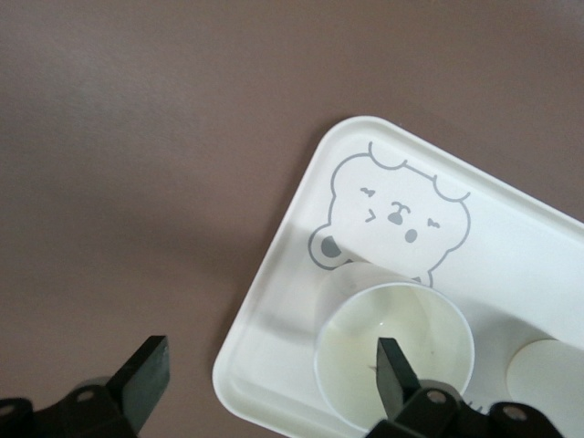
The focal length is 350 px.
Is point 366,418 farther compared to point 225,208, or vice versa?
point 225,208

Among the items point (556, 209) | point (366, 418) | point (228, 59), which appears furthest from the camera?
point (556, 209)

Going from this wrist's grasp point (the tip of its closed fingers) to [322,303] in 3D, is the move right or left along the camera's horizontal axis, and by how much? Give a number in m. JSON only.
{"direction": "right", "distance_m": 0.027}

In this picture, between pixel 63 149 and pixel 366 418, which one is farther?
pixel 63 149

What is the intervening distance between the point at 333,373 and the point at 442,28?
22.6 centimetres

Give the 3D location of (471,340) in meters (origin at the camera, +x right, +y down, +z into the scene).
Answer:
(0.090, 0.060, 0.179)

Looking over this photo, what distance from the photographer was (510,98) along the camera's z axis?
0.776 ft

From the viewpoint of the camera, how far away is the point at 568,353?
0.773ft

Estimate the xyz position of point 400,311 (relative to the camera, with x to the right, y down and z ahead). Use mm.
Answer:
(73, 62, 246)

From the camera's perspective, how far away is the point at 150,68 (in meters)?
0.225

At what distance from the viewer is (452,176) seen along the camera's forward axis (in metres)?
0.237

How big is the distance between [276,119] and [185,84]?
0.062 metres

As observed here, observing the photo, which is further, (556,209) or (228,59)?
(556,209)

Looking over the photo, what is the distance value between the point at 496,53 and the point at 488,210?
104 mm

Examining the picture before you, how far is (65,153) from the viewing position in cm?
22.9

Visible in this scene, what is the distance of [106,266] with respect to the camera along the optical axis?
0.239 m

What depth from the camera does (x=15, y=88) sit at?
22.3 cm

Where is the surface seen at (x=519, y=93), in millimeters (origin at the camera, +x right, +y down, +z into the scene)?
(152, -87, 236)

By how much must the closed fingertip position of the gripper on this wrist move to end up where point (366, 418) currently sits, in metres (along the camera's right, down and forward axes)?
(0.046, 0.035, 0.011)

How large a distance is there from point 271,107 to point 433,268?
156mm

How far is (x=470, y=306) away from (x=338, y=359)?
0.344 feet

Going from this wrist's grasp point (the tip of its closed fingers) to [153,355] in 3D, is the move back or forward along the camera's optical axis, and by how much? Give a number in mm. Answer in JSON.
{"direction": "back", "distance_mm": 28}

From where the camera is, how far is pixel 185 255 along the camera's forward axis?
240mm

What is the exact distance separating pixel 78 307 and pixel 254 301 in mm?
121

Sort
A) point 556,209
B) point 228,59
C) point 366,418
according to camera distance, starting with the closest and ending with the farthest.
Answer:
1. point 366,418
2. point 228,59
3. point 556,209

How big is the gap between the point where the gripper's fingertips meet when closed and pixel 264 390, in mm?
101

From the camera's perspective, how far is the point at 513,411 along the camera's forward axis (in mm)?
95
